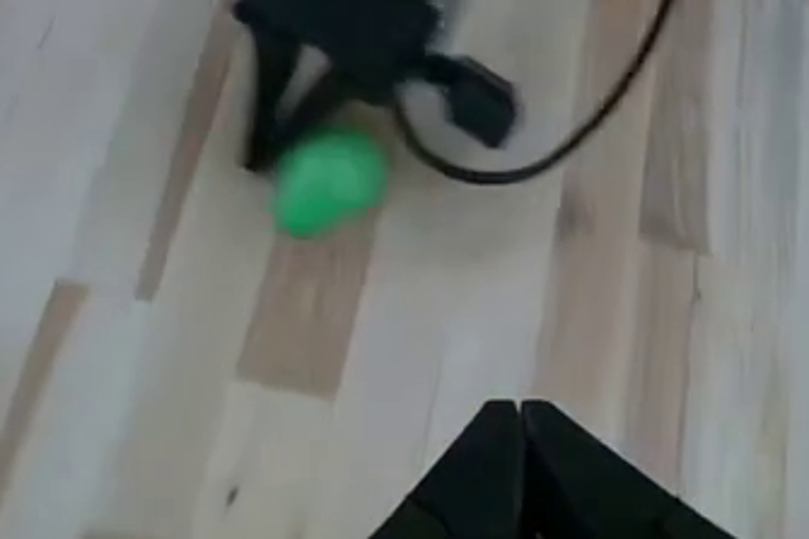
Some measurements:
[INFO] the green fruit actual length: 6cm
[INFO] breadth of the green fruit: 4cm
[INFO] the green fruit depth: 36cm
